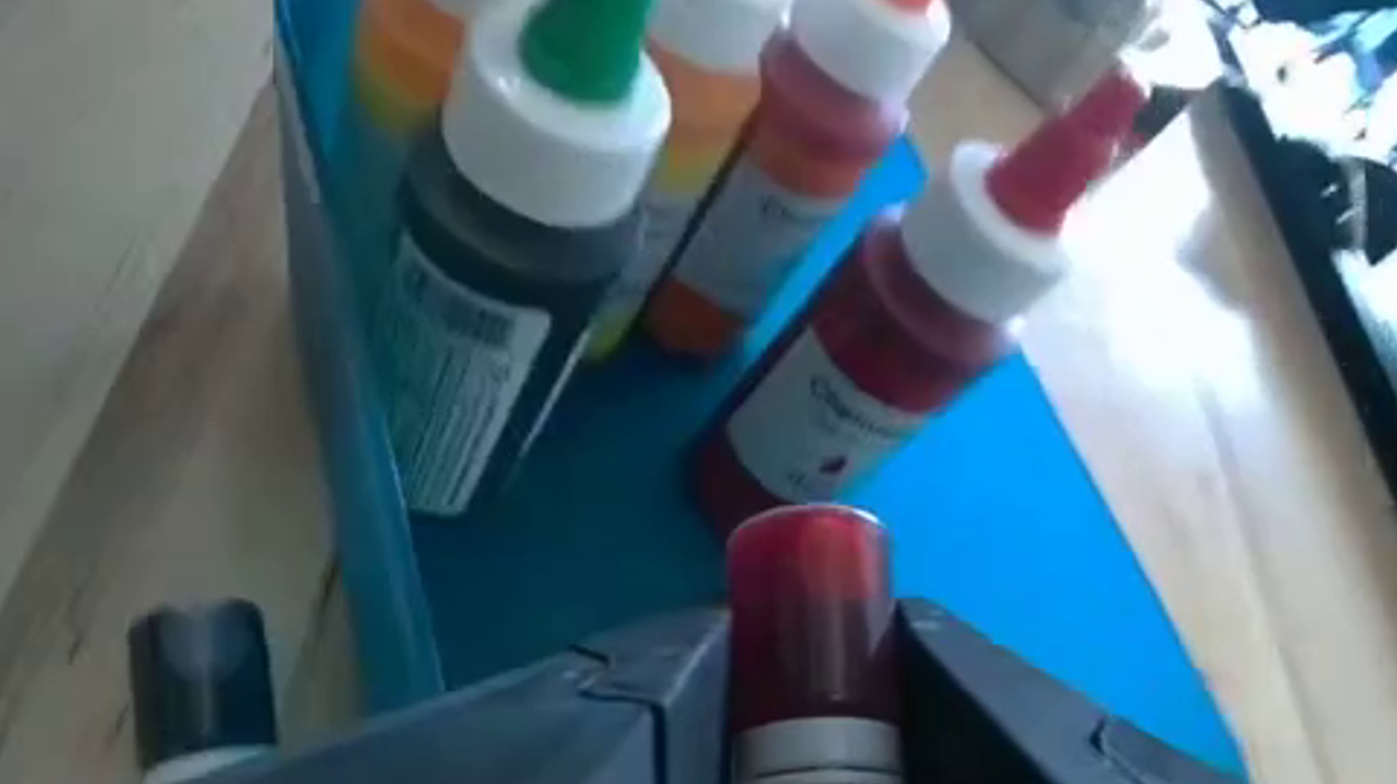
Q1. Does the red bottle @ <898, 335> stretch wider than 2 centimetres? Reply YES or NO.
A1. YES.

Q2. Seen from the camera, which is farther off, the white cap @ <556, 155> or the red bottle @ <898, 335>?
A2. The red bottle.

